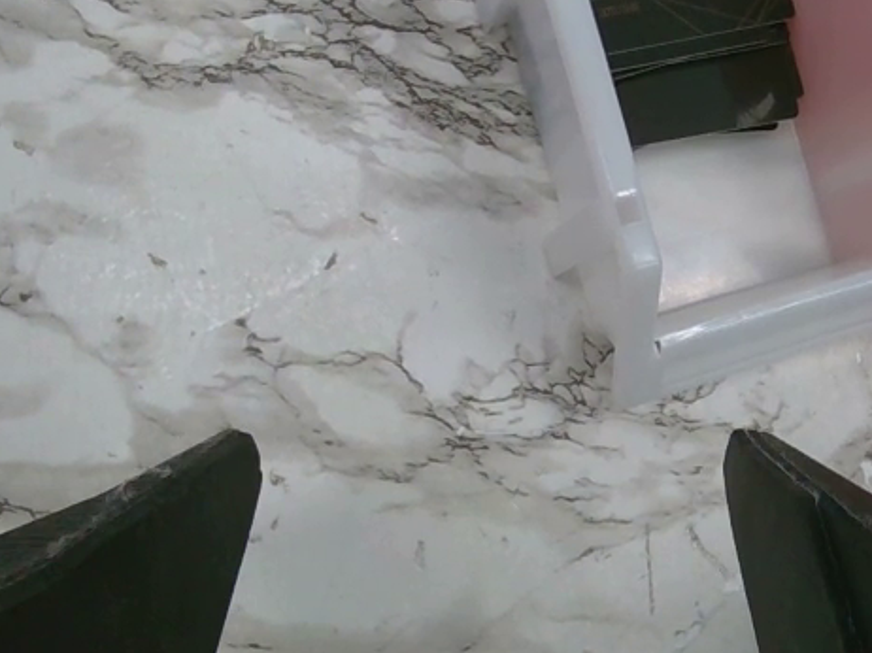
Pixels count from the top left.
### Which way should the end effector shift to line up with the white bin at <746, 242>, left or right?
Right.

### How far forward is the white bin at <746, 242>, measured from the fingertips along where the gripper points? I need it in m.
Approximately 0.146 m.

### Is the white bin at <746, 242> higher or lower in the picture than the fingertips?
Higher.

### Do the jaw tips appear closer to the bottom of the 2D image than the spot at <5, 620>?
No.

